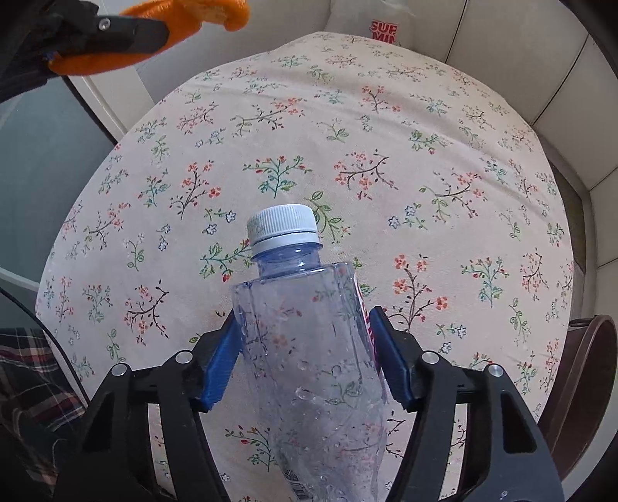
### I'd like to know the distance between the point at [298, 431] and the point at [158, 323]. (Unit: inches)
Estimated: 5.5 inches.

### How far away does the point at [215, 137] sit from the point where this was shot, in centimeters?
Roughly 21.0 centimeters from the viewpoint.

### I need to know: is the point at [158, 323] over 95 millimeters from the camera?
yes

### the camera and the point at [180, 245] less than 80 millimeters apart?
no

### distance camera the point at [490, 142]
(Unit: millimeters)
The camera is 206 millimeters from the point at [490, 142].

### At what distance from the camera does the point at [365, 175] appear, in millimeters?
Its depth is about 189 millimeters.

